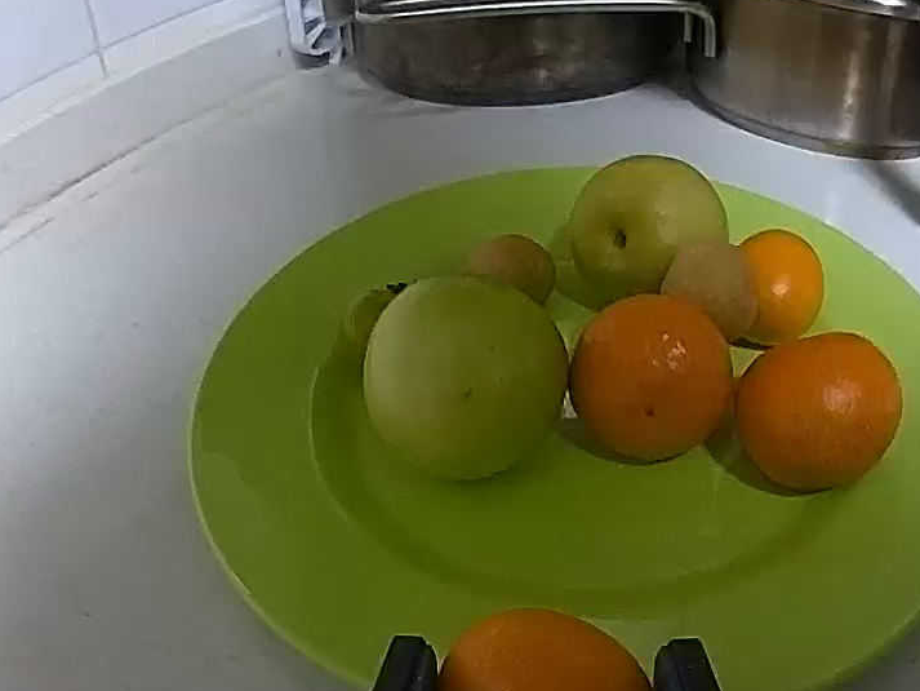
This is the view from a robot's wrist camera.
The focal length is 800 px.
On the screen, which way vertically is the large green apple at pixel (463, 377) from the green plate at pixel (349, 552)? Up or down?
up
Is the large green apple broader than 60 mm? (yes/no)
No
